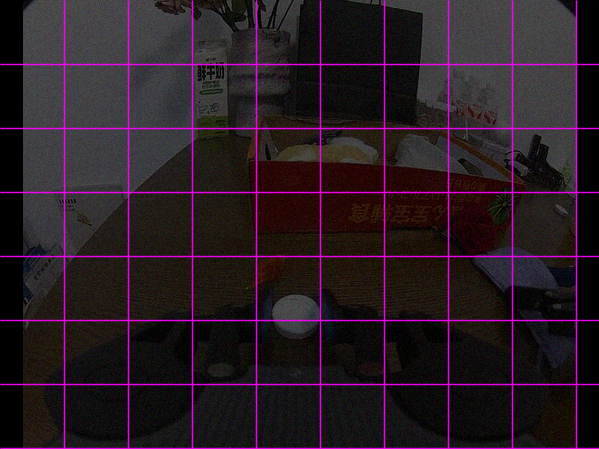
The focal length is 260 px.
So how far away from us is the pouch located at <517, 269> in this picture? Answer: 18.0 cm
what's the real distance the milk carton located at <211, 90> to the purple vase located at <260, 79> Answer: 11.6 cm
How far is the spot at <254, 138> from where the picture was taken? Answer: 25.0 cm
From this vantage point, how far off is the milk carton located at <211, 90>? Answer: 47.8 cm
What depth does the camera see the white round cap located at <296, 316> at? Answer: 14.5 cm
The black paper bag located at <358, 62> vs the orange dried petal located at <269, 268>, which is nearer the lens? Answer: the orange dried petal
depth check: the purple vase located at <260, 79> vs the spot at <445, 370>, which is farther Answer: the purple vase located at <260, 79>
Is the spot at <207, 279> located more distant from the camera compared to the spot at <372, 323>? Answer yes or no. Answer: yes
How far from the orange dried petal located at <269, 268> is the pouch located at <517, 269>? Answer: 23.4 cm
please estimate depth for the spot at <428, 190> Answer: 21.9 cm
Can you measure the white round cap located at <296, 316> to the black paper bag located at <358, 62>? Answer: 50.3 cm
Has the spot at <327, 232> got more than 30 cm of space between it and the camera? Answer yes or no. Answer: no
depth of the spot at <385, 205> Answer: 22.6 cm
